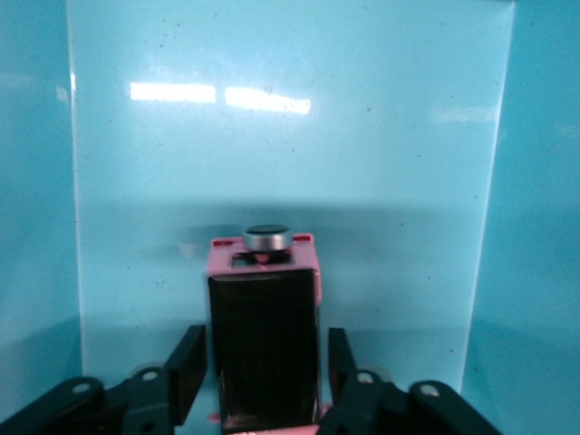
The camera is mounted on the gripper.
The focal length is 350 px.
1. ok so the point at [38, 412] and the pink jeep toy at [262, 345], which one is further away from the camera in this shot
The pink jeep toy at [262, 345]
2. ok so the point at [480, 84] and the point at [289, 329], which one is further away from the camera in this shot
The point at [480, 84]
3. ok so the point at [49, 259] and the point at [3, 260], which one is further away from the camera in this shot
The point at [49, 259]
